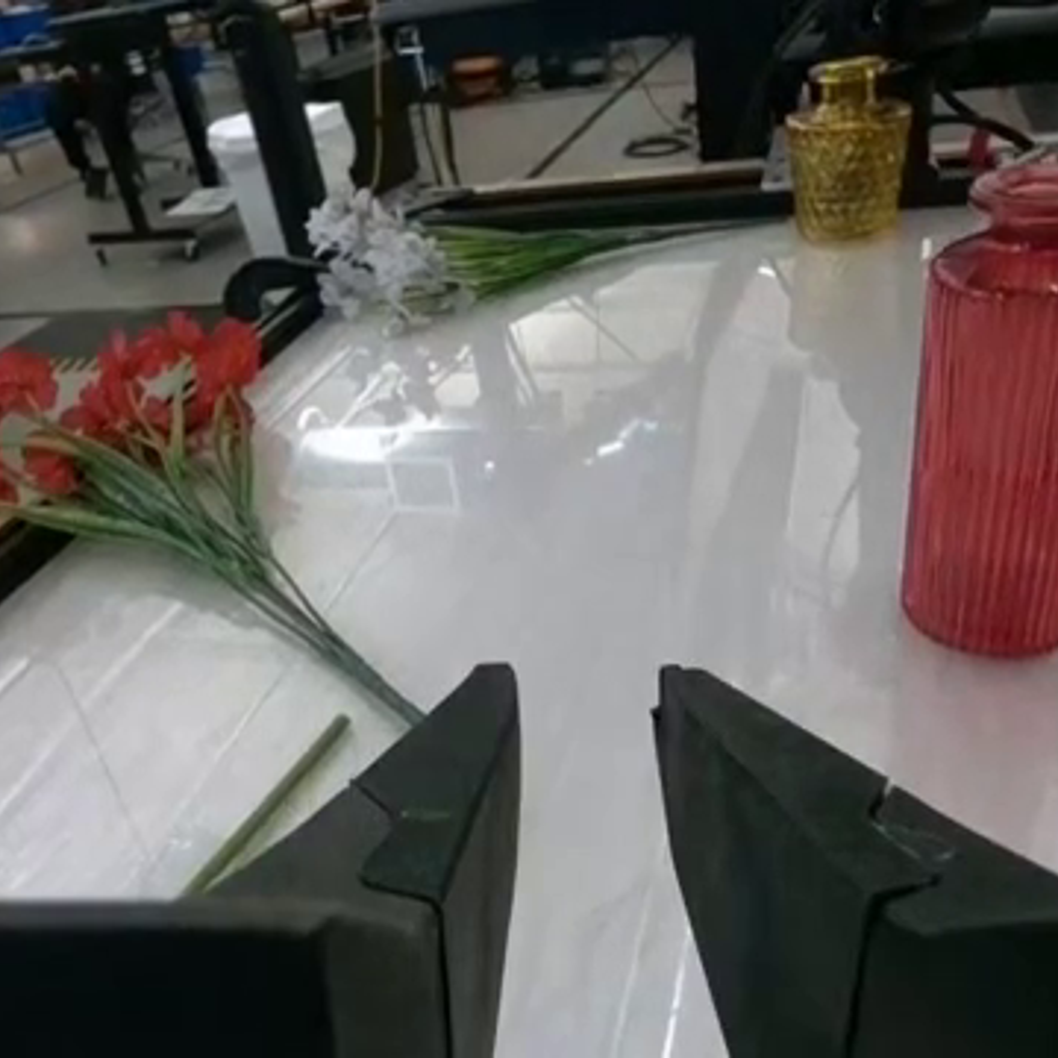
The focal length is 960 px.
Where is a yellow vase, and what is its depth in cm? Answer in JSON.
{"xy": [853, 130], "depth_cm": 57.4}
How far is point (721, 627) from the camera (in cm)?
31.8
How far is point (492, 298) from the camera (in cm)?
62.5
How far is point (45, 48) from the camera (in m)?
4.002
